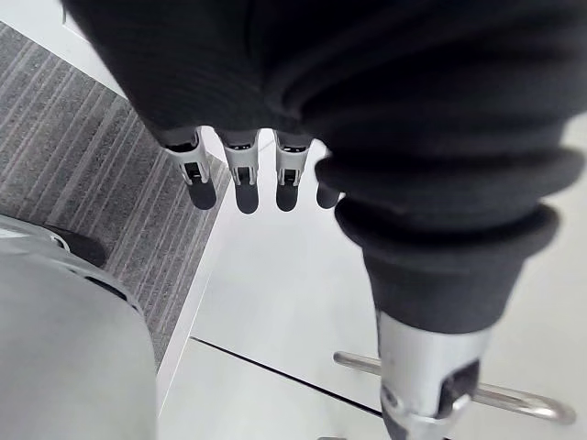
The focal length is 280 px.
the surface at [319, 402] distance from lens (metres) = 0.244
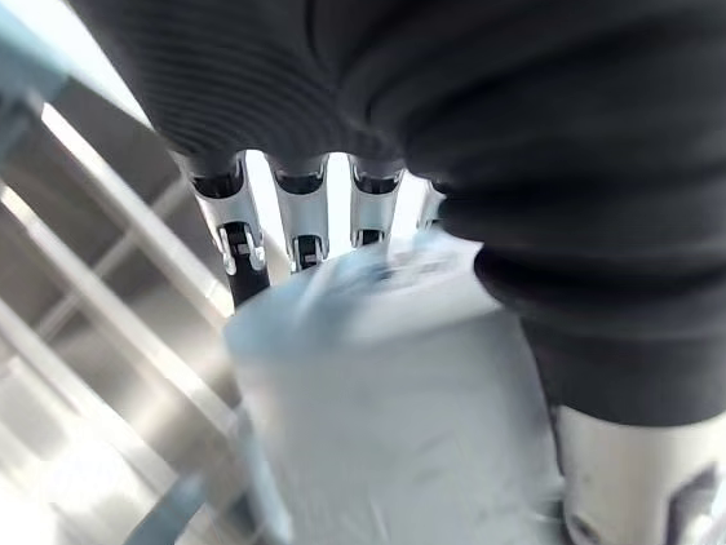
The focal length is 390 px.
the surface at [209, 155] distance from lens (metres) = 0.103
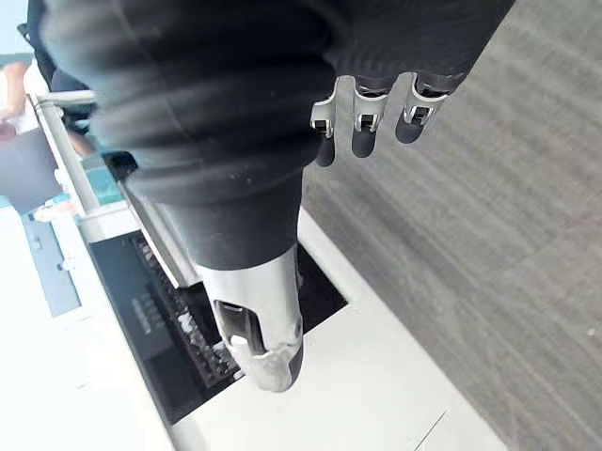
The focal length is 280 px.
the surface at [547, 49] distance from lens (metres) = 0.446
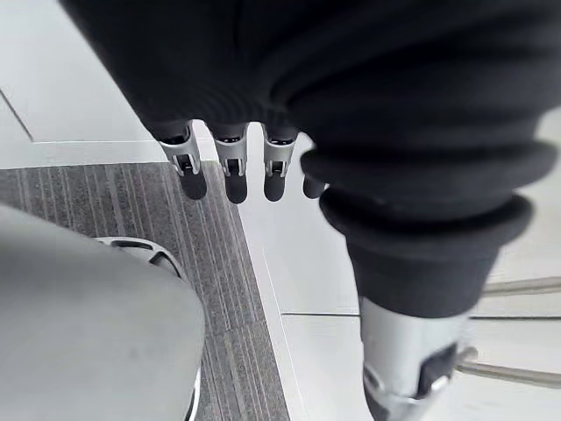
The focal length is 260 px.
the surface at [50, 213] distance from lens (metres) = 0.504
